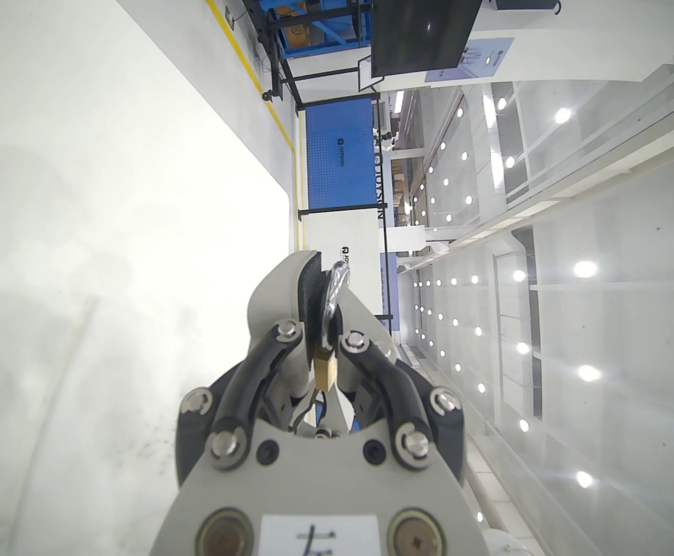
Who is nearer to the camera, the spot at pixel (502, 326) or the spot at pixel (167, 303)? spot at pixel (167, 303)
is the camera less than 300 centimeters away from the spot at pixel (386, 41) Yes
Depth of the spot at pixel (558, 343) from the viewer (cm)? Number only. 435
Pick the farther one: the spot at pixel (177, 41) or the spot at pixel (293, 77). spot at pixel (293, 77)
